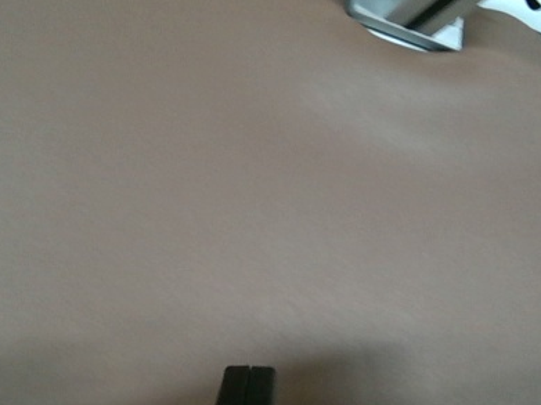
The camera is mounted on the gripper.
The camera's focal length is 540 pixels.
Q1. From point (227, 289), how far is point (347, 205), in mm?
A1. 86 mm or so.

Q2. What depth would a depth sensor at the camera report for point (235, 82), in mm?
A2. Roughly 299 mm from the viewpoint.

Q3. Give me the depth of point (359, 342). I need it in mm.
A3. Estimated at 296 mm.

